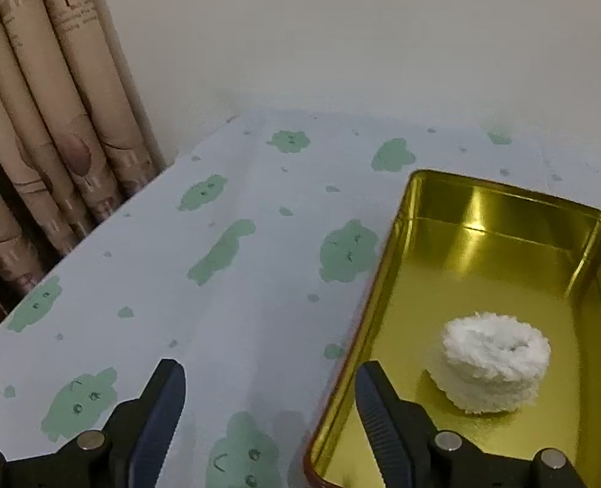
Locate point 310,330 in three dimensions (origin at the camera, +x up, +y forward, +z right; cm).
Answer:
(-5.6, 23.8, 0.7)

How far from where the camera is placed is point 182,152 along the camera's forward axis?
2.259 ft

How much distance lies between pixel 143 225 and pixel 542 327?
0.355 m

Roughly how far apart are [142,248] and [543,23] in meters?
0.480

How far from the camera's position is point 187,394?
0.203 m

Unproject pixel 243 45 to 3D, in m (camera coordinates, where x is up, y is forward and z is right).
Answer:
(0.284, 0.479, -0.076)

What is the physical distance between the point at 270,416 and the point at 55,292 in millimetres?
230

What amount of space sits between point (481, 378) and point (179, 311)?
7.99 inches

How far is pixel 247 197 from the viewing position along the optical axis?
350 mm

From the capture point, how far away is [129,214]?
367 millimetres

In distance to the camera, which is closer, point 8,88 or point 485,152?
point 485,152

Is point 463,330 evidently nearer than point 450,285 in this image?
Yes

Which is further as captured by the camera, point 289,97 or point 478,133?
point 289,97

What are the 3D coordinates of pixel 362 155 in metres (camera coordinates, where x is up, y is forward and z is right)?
(0.096, 0.399, 0.068)

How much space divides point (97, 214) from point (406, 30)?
0.621 metres

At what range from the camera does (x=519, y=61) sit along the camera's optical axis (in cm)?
33.7

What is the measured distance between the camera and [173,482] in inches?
6.21

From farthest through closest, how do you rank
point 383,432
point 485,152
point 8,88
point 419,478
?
point 8,88 > point 485,152 > point 383,432 > point 419,478

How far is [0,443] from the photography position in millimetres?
169

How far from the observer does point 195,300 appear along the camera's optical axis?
0.265m

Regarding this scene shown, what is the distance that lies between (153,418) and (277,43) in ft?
1.607

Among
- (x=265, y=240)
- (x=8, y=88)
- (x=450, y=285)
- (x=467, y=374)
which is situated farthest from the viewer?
(x=8, y=88)

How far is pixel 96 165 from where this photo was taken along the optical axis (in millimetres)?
610
